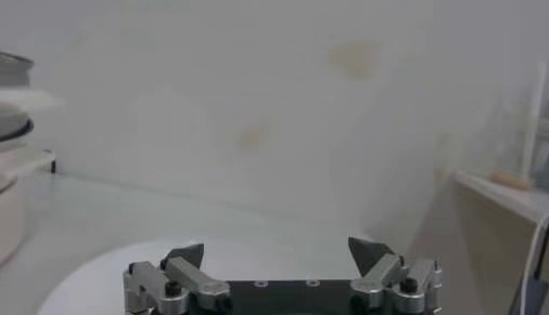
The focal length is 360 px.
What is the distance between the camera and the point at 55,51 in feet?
2.050

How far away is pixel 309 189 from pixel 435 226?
0.877 ft

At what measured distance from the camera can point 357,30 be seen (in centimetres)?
62.3

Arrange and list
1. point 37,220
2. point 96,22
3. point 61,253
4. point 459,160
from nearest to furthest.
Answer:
1. point 61,253
2. point 37,220
3. point 96,22
4. point 459,160

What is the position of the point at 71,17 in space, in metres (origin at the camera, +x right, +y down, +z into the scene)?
(-0.357, -0.245, 0.614)

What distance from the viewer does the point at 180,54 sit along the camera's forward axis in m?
0.618

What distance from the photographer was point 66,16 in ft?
2.014

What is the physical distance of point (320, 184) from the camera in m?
0.688

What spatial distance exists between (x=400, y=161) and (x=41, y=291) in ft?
1.958

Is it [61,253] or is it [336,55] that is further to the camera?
[336,55]

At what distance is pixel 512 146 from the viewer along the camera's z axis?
0.663 metres

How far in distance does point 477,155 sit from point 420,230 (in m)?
0.180

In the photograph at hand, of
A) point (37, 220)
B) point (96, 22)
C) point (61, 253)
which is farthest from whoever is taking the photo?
point (96, 22)

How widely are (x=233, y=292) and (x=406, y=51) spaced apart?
593mm

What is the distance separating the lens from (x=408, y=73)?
2.116 feet

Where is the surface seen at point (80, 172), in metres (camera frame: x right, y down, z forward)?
(-0.365, 0.028, 0.658)

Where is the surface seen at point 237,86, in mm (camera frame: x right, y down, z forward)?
(-67, -126, 634)

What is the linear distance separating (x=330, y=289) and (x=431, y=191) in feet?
2.009

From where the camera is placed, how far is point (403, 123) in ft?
2.189

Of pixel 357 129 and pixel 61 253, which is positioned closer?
pixel 61 253

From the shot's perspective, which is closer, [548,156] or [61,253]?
[61,253]

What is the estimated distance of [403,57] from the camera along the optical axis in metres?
0.637

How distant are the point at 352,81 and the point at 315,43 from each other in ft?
0.307
